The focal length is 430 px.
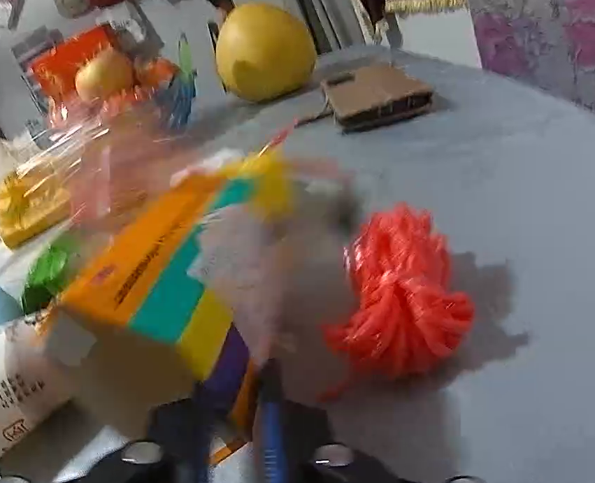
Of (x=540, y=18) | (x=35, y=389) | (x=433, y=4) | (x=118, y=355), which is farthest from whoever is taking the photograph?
(x=433, y=4)

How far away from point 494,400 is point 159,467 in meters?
0.10

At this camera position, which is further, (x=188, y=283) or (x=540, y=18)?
(x=540, y=18)

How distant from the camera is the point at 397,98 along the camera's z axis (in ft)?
1.06

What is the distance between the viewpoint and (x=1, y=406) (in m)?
0.14

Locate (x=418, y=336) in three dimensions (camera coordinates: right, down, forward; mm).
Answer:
(39, 30, 131)

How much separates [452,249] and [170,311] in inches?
5.36

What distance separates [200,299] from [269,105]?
453mm

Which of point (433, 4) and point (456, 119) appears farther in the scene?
point (433, 4)

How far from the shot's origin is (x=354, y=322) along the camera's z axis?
137 mm

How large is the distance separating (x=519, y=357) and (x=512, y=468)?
4.2 centimetres

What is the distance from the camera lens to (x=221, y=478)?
13.0 cm

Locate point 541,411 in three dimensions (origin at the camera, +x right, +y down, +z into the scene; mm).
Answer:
(78, 51, 112)

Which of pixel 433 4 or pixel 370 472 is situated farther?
pixel 433 4

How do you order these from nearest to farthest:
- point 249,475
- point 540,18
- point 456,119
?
point 249,475 < point 456,119 < point 540,18

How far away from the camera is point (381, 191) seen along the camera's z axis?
0.833 feet

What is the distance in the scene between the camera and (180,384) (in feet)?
0.32

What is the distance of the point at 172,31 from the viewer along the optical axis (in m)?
2.14

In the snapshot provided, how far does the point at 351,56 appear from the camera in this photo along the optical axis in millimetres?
627

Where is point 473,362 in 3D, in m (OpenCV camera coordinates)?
(0.063, 0.041, 0.138)

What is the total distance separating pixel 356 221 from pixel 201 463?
0.18m

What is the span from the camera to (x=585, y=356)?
0.12 m

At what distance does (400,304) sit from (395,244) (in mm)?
23
